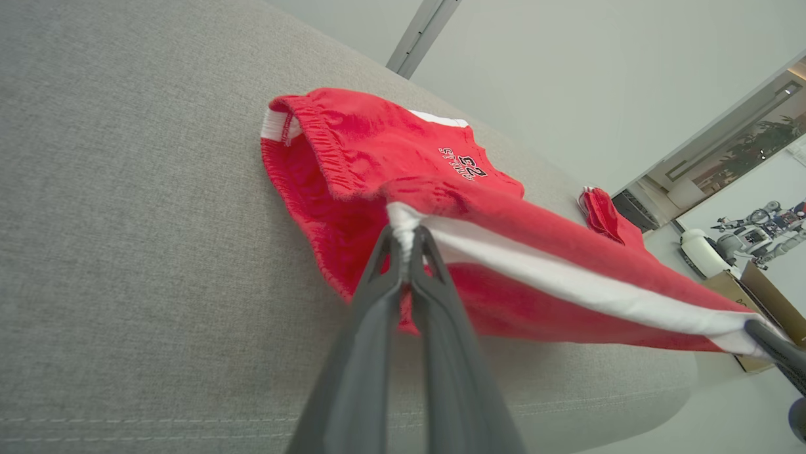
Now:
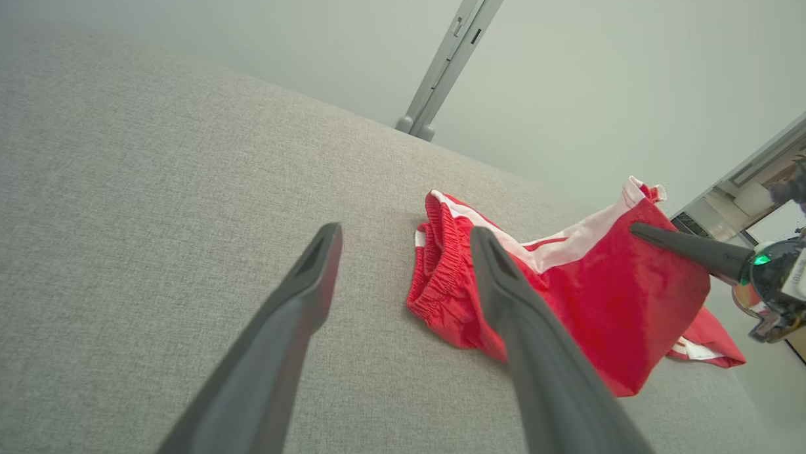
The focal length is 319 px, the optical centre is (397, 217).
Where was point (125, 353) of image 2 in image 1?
[148, 184]
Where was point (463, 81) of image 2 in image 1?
[447, 35]
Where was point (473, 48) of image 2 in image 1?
[457, 5]
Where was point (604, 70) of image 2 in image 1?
[577, 42]
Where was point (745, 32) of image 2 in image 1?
[702, 21]
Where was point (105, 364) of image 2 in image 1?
[127, 190]
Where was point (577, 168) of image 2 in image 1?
[542, 138]
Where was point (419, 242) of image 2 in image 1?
hidden
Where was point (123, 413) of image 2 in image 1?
[149, 235]
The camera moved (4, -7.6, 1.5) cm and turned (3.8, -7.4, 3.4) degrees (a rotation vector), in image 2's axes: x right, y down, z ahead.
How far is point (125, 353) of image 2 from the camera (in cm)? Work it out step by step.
Same point in image 1: (148, 184)
Lens distortion: too large to triangulate
Depth by eye ≈ 17.3 cm
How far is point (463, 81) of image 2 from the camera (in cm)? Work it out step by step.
Same point in image 1: (447, 35)
Lens distortion: small
Corrected for the turn = (447, 35) rotated by (-3.8, 7.4, -3.4) degrees = (477, 54)
Parallax in y = 54 − 81 = -27 px
Pixels from centre = 54 − 217 = -163 px
Depth = (focal length × move down − pixels from centre × move ahead) / parallax = (319 × (-7.6) − (-163) × 1.5) / (-27) = (-2424.4 − (-244.5)) / (-27) = -2179.9 / (-27) = 80.7 cm
